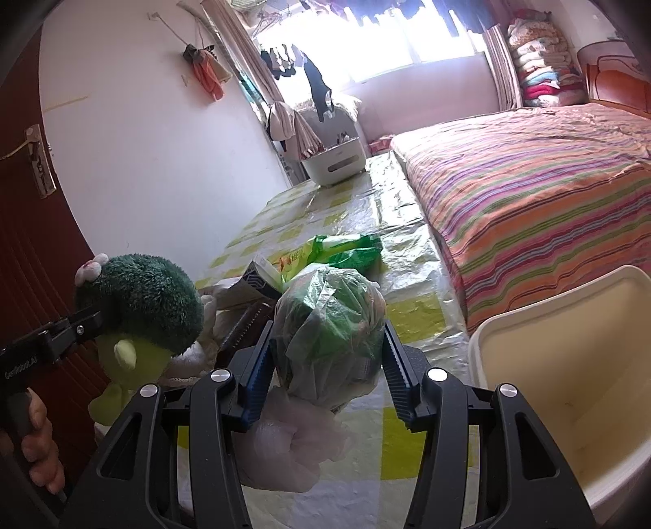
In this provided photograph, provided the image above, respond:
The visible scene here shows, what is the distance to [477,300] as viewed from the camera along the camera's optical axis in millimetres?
289

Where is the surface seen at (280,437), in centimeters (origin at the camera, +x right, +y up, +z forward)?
(-1.6, -6.1, 7.4)

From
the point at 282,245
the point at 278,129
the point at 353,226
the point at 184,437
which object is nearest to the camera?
the point at 184,437

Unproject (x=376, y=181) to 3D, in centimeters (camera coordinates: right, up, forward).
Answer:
(13.3, 23.4, 63.5)

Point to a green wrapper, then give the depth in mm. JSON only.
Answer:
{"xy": [346, 252], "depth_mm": 286}

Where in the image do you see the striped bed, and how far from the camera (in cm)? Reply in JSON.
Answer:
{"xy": [529, 195], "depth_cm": 26.4}

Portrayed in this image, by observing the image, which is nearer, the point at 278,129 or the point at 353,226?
the point at 353,226

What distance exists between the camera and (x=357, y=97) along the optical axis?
2.183 m

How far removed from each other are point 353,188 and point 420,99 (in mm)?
2286

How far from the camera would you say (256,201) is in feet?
4.294

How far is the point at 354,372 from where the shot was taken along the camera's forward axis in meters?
0.092

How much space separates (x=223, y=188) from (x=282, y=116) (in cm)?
89.6

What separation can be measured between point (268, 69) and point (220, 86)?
0.699 metres

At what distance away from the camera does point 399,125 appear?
2.271 metres

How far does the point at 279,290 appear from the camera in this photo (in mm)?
294

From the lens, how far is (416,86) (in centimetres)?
199.8

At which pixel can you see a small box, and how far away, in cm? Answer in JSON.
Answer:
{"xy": [260, 276], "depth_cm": 27.8}

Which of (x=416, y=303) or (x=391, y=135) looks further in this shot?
(x=391, y=135)

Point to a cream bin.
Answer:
(569, 366)

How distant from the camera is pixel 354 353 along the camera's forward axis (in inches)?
3.56

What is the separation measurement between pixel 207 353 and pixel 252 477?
0.776ft
